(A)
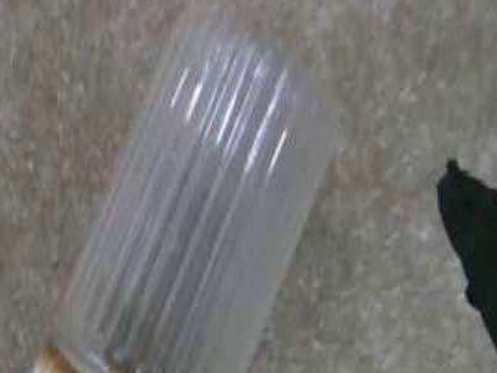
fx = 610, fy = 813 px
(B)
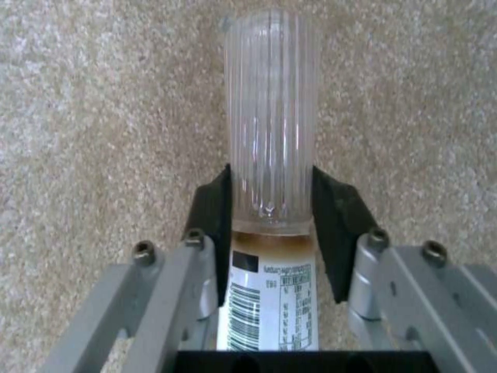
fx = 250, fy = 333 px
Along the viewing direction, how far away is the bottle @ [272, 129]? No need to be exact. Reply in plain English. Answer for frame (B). 12 cm.
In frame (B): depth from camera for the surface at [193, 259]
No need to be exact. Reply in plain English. 8 cm from the camera.
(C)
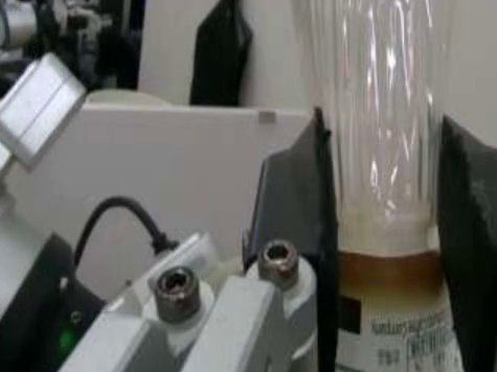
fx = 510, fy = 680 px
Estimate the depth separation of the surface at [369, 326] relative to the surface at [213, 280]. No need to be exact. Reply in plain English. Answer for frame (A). Depth difference is 4 cm.
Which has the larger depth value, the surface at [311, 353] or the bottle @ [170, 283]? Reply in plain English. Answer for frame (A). Looks like the surface at [311, 353].
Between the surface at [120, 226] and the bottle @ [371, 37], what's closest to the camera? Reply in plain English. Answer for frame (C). The bottle @ [371, 37] is nearer the lens.
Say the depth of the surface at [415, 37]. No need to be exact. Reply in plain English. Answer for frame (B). About 17 cm from the camera.
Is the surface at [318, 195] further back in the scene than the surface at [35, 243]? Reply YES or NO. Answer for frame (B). NO
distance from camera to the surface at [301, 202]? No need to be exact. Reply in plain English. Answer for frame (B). Roughly 12 cm from the viewpoint.
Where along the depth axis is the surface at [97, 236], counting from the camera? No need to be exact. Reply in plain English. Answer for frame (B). That's 15 cm.
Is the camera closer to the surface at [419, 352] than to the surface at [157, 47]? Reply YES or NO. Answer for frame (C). YES
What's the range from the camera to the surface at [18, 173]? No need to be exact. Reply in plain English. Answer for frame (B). I'd say 16 cm.
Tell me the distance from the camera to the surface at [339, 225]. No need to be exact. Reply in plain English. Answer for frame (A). Estimated at 20 cm.
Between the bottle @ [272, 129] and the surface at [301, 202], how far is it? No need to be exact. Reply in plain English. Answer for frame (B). About 3 cm, straight-line.
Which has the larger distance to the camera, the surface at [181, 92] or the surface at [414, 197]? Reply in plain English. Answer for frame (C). The surface at [181, 92] sits farther back.
